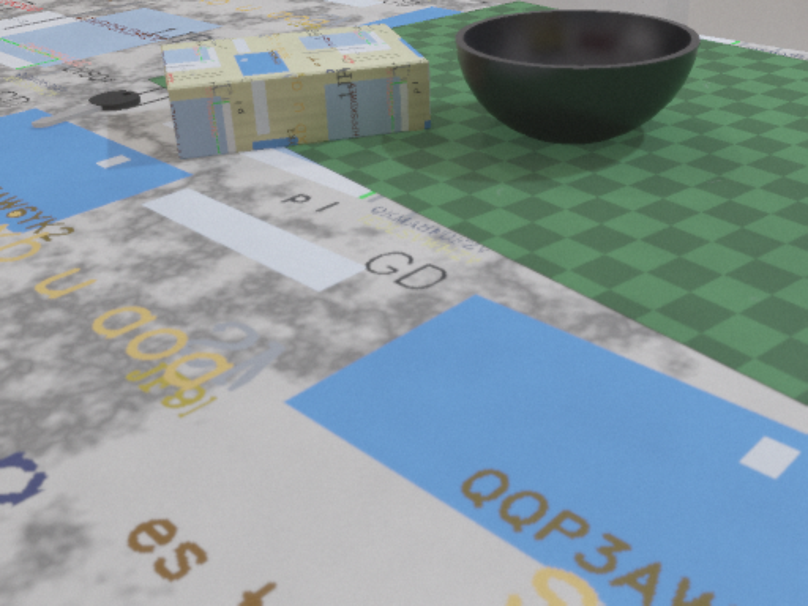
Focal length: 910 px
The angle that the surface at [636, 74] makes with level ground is 83°.
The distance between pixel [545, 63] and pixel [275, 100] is 11.6 centimeters.
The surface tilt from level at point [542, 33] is 74°.
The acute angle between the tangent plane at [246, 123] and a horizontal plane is 90°.
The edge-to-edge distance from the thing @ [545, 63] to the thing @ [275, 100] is 1.1 centimeters.
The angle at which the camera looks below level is 30°.
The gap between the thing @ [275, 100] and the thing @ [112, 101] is 1.8 centimeters.
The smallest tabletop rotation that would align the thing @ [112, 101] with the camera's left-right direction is 50°.
